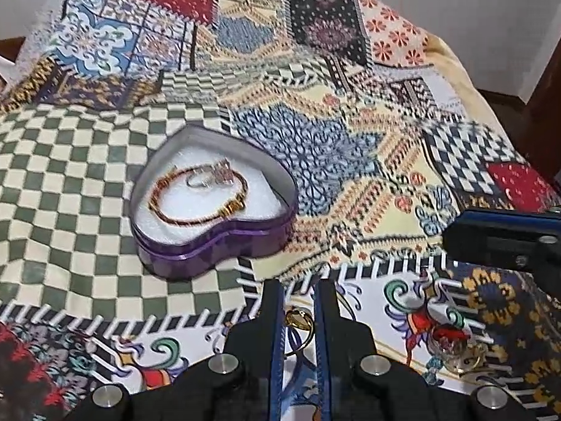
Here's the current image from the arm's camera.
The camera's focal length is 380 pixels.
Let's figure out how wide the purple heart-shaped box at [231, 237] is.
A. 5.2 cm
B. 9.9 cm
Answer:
B
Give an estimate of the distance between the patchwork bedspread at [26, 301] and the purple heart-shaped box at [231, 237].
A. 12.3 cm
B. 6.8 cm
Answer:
A
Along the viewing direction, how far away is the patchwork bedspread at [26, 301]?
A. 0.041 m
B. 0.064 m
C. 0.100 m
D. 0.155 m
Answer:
D
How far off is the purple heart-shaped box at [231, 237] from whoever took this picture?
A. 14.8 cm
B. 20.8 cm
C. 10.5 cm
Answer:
B
